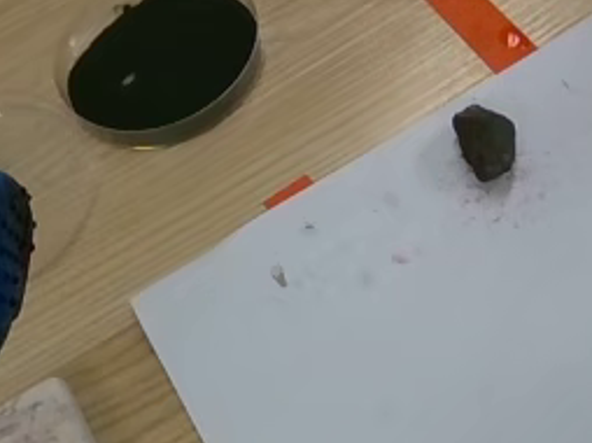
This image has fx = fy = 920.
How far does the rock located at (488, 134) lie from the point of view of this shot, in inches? 12.6
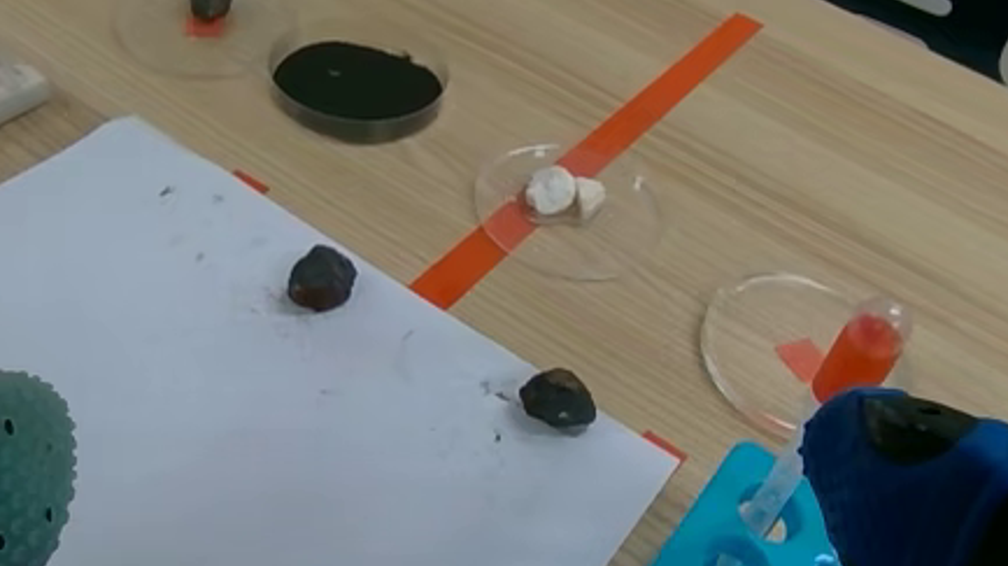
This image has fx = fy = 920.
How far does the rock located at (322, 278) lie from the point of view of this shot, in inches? 14.3
